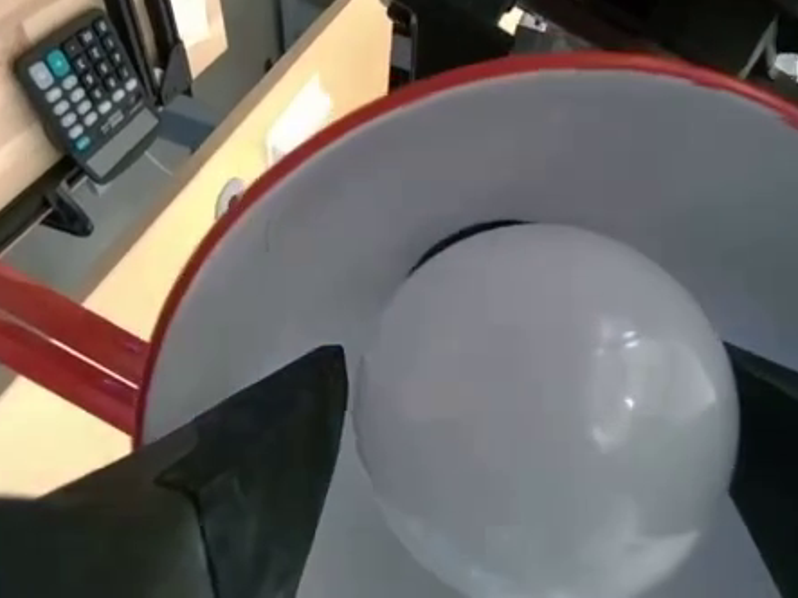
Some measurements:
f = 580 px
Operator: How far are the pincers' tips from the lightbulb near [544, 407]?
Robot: approx 0.027 m
